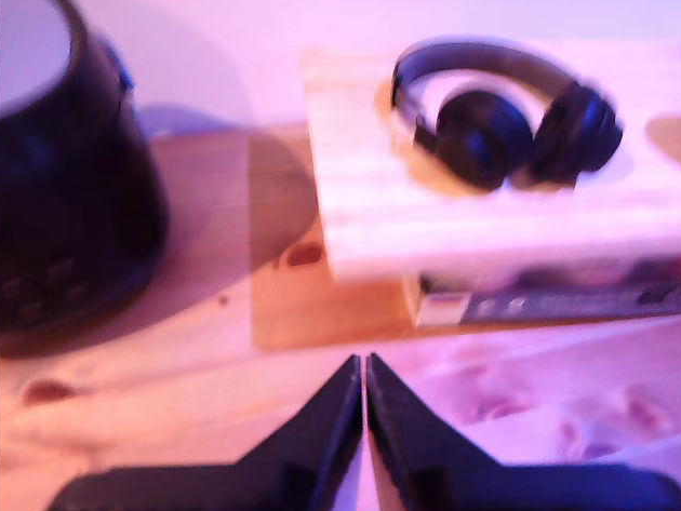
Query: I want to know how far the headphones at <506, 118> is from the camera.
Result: 33.1 centimeters
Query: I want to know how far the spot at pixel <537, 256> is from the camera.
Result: 34.1 centimeters
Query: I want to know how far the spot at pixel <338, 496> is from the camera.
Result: 9.0 centimeters
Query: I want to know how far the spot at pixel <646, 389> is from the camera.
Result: 41.8 centimeters
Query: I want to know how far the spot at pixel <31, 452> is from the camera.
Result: 36.9 centimeters
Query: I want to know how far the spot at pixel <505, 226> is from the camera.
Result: 34.2 centimeters
